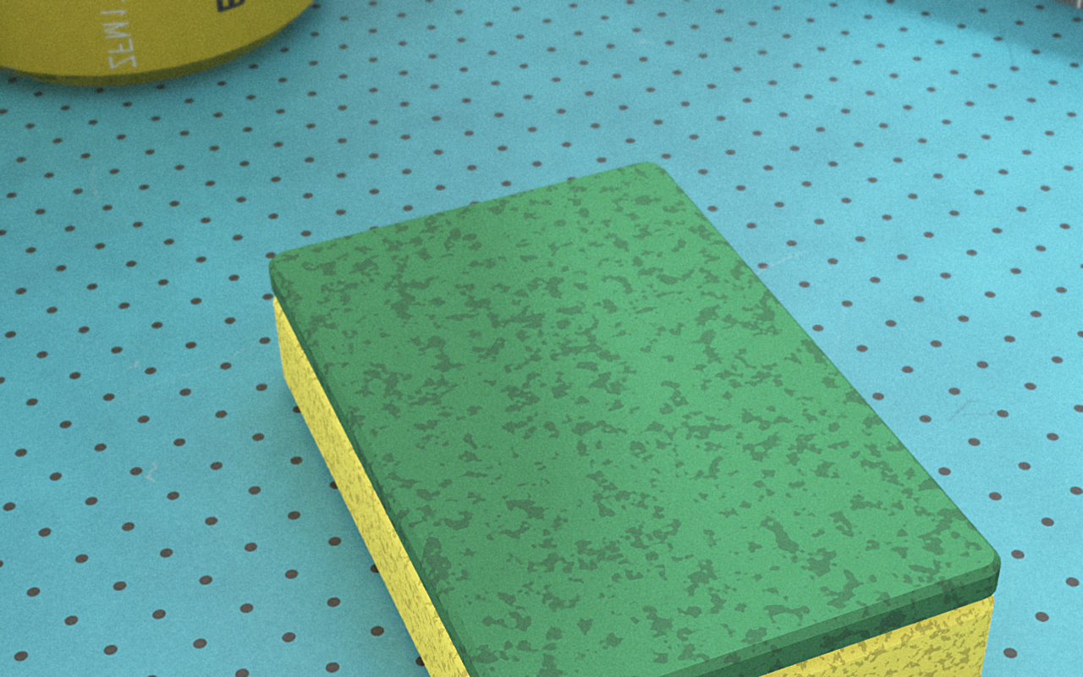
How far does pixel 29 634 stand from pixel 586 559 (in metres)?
0.08

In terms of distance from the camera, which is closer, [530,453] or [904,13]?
[530,453]

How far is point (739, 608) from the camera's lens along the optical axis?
23.3cm

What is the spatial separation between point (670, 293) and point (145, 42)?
0.14 metres

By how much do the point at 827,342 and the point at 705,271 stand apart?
0.04m

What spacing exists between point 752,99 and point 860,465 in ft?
0.46

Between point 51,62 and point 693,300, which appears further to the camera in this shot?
point 51,62

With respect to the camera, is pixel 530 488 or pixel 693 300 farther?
pixel 693 300

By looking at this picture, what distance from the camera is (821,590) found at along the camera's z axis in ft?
0.77

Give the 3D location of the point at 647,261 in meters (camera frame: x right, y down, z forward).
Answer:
(0.017, -0.012, 0.291)

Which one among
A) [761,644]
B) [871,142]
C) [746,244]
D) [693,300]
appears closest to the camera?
[761,644]

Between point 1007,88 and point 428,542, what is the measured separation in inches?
7.45

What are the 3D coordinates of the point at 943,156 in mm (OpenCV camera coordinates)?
(77, -35, 359)

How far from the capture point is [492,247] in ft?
0.97

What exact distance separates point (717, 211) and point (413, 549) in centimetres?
12.4

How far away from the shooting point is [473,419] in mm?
263

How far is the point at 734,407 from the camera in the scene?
26.3 cm

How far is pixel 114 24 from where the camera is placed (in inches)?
14.63

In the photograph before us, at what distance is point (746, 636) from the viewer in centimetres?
22.9

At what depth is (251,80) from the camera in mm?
387

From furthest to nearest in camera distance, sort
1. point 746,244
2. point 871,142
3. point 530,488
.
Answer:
point 871,142
point 746,244
point 530,488

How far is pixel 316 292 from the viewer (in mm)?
287

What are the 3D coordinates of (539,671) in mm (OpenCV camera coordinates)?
(0, 40, 226)
